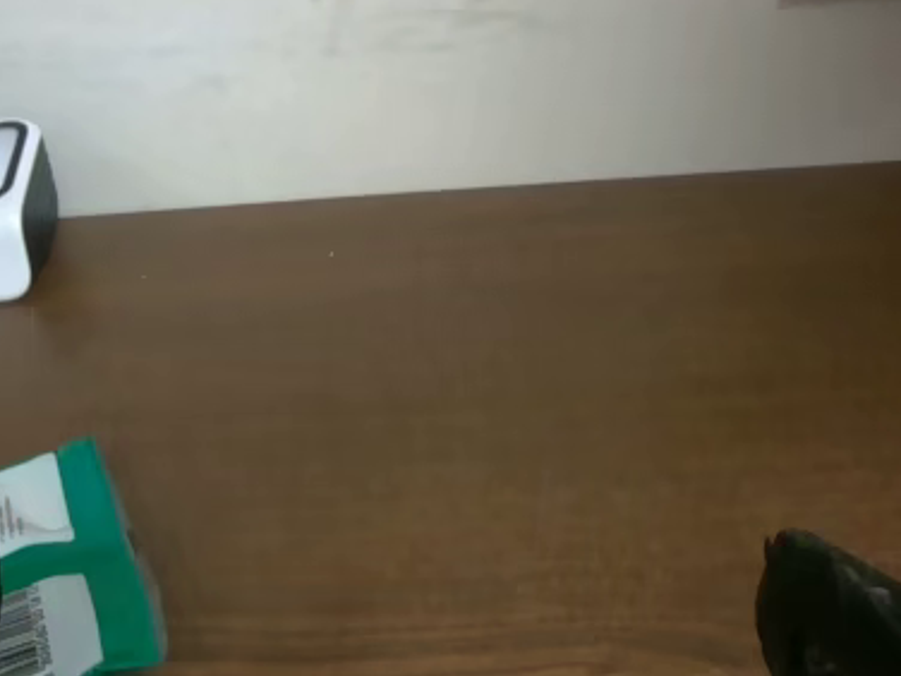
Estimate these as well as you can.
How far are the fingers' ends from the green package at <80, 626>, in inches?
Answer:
The fingertips are 8.7 in from the green package at <80, 626>.
